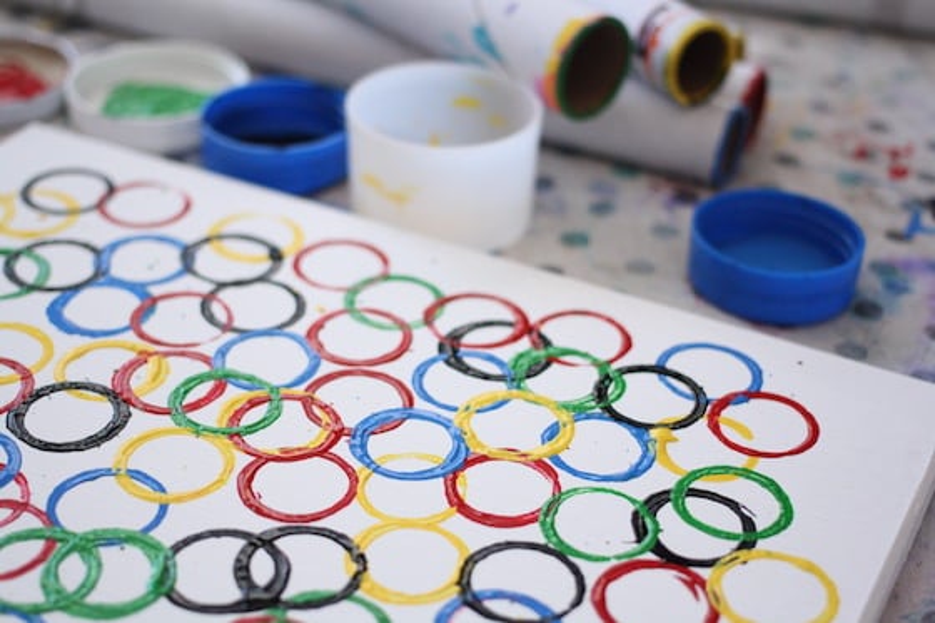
The camera sees the blue bottle cap near 775,256 at a depth of 748 millimeters.
The camera sees the white plastic container near 444,151 at a depth of 723 millimeters.
The camera sees the cardboard tube near 660,134 at a depth of 795 millimeters.
The camera sees pixel 141,448 at a depth of 622 millimeters.
The camera sees pixel 693,338 at a depth of 678 millimeters.
